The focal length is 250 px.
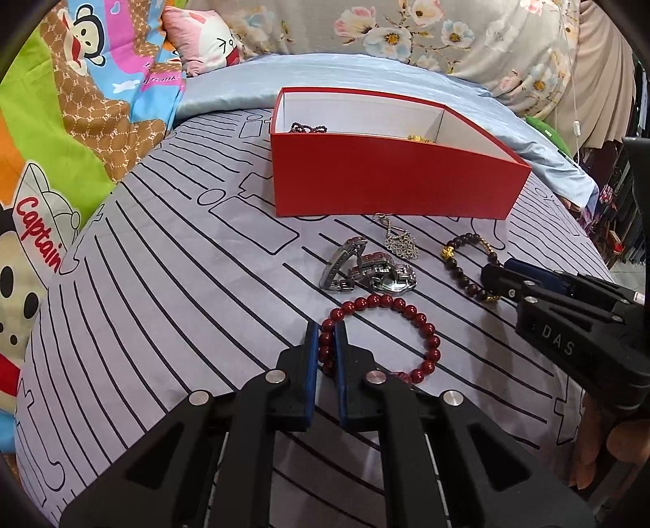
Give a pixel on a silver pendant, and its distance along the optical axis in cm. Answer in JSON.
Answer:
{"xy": [400, 243], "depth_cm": 17.3}

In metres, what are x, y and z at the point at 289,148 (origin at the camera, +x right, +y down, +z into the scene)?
(-0.022, -0.070, 0.140)

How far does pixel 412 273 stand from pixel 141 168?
320 millimetres

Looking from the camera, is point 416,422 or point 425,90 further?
point 425,90

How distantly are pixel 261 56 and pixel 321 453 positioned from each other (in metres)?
1.26

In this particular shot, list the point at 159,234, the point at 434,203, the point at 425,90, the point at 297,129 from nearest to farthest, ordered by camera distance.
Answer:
1. the point at 159,234
2. the point at 434,203
3. the point at 297,129
4. the point at 425,90

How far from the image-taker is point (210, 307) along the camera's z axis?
13.2 cm

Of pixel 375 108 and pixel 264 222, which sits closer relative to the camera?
pixel 264 222

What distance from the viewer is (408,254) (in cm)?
16.7

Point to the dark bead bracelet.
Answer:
(454, 267)

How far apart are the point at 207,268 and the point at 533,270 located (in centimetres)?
22.6

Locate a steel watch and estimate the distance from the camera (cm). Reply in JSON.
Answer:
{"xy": [374, 272], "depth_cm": 14.0}

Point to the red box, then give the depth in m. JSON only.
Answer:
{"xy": [386, 182], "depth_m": 0.168}

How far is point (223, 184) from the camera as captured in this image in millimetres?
210

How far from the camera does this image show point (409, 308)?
13.6 centimetres

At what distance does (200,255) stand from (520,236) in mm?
284

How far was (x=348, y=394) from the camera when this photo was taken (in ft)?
0.23

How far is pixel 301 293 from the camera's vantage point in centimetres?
14.4

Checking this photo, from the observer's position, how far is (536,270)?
13.1cm

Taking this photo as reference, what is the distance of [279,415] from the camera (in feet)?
0.20

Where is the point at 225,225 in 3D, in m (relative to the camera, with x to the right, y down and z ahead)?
(-0.074, -0.029, 0.174)

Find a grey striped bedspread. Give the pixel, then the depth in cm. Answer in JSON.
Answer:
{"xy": [170, 293], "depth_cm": 13.4}

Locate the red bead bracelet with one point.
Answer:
(410, 312)
